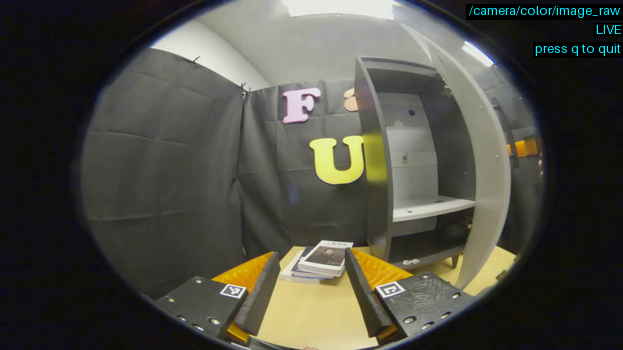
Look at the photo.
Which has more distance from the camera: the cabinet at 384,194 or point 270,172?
Point 270,172 is further away.

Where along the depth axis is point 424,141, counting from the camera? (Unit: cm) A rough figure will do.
I'd say 65 cm.

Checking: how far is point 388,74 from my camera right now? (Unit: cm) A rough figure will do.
About 47 cm from the camera.

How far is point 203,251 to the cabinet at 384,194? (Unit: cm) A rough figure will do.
Close to 94 cm.

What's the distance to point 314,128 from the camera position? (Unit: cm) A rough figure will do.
106 cm from the camera.

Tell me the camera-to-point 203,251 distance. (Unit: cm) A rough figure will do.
It's 62 cm away.

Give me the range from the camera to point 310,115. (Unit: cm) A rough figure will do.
107 cm from the camera.

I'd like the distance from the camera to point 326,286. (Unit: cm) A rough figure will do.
The depth is 50 cm.

